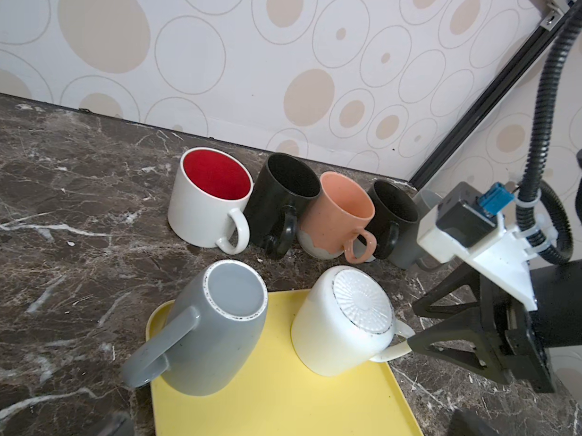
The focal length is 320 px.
To pick up the black mug located at column 269, row 218, how wide is it across in m?
Approximately 0.070 meters.
the white mug located at column 345, row 328, width
Answer in m.
Looks like 0.112 meters.
How long is the black mug located at column 269, row 218 in reality in m?
I make the black mug located at column 269, row 218 about 0.124 meters.
How far is it from the peach mug located at column 335, row 220 over to the black mug located at column 269, row 218 in m?
It's about 0.088 meters.
camera to the peach mug located at column 335, row 220 distance pls
Answer in m.
Estimated at 0.420 meters.
